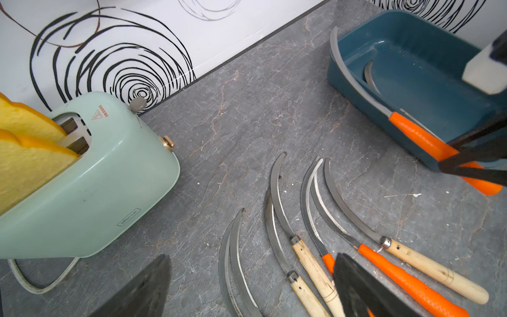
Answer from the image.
> If this image were projected onto a thin translucent screen, which side of the mint-green toaster would the wood-handled sickle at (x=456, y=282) seem to be on, left or right, to someone standing behind the screen?
left
> Bucketing x into two bins where bin 0 is the left half, which does the wood-handled sickle fall in, column 1 or column 0?
column 1
> If you crop this photo a little at a time from the top edge, which of the wood-handled sickle or the mint-green toaster gets cut off first?
the mint-green toaster
> Rotate this image 180 degrees: would the mint-green toaster then appear lower than the wood-handled sickle?
yes
> Which answer, left or right, is the true side of the gripper where the mint-green toaster sits in the camera view?
left
